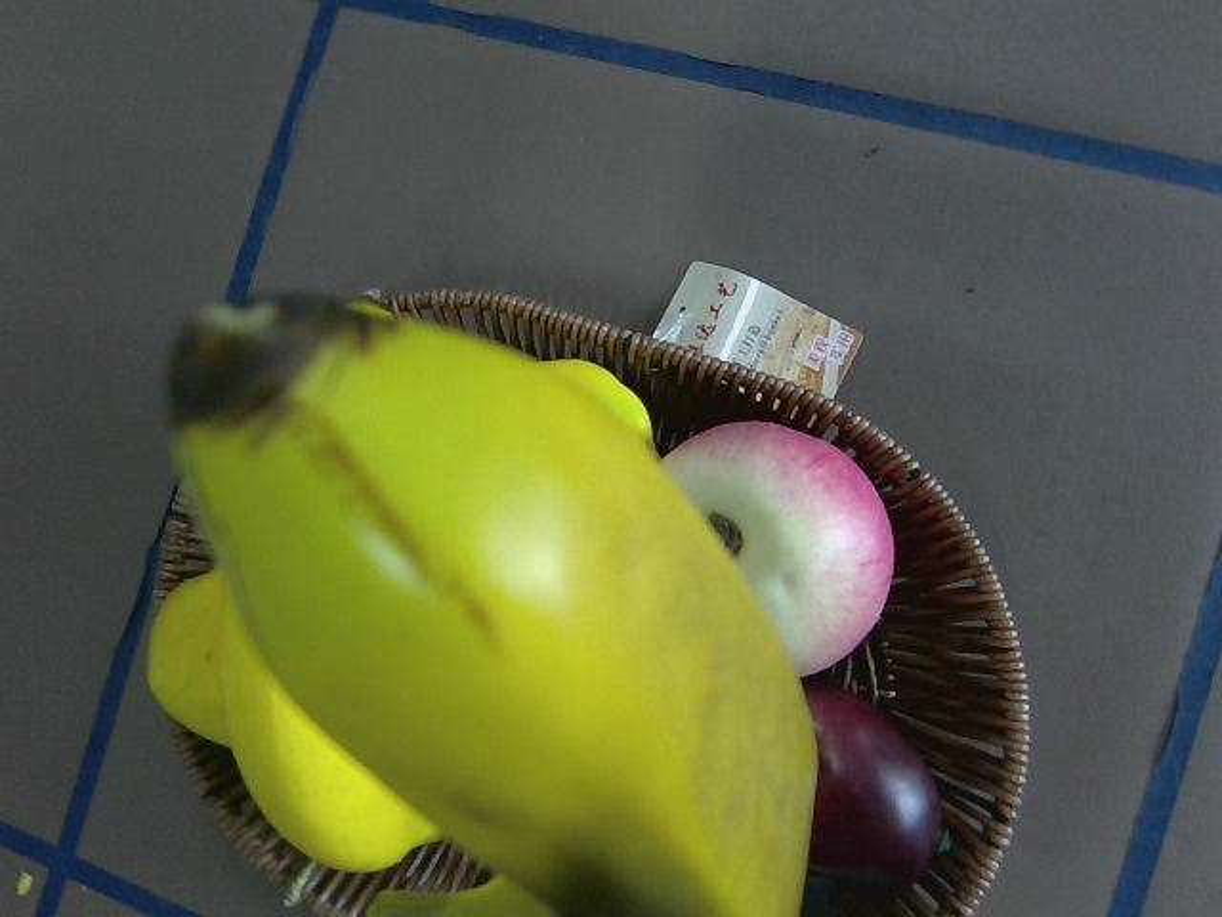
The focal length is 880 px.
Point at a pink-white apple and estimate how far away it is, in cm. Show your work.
Location: (795, 511)
Opposite edges: (735, 422), (868, 630)
Span in pixels = sqrt((868 - 735)**2 + (630 - 422)**2) = 247 px
Real span ~ 7.4 cm
Depth = focal length * real span / span in pixels = 880 * 7.4 / 247 = 26.4 cm
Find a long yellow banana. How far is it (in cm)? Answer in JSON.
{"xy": [472, 574], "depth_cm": 9.8}
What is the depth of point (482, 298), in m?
0.317
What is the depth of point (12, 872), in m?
0.388
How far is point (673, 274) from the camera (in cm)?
35.0
